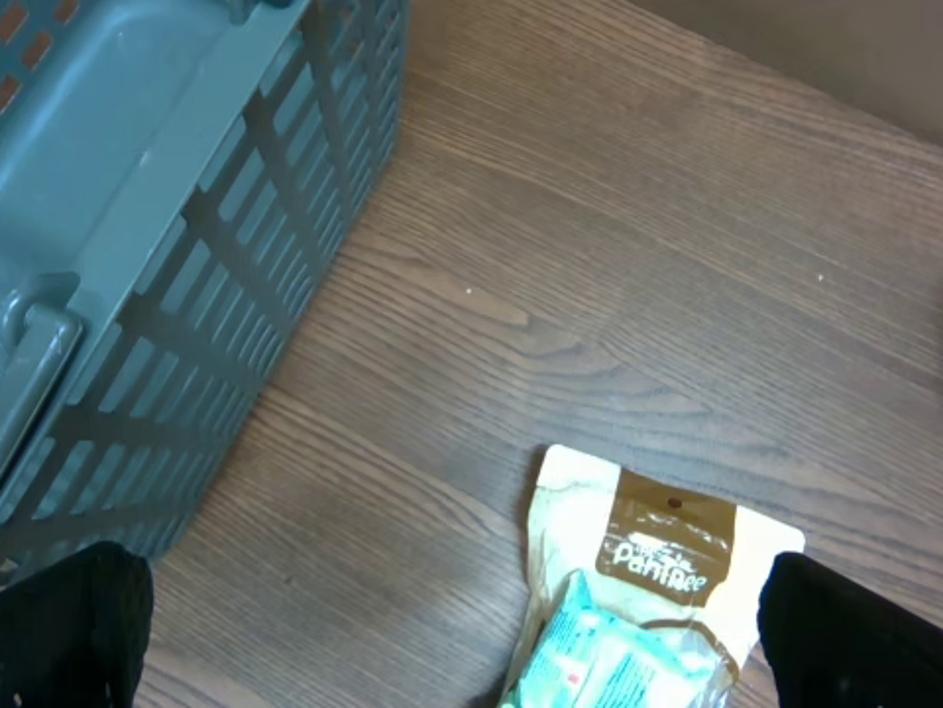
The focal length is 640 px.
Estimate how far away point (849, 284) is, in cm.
43.0
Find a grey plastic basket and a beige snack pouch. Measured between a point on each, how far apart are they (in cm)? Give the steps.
Grey plastic basket: at (103, 158), depth ≈ 42.7 cm
Beige snack pouch: at (653, 553), depth ≈ 35.5 cm
Offset in the image plane ≈ 42.4 cm
Depth offset = 42.7 - 35.5 = 7.2 cm
Total distance = sqrt(offset in the image plane^2 + depth offset^2) = sqrt(42.4^2 + 7.2^2) = 43.0 cm
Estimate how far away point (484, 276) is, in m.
0.43
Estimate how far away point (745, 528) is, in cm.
36.4
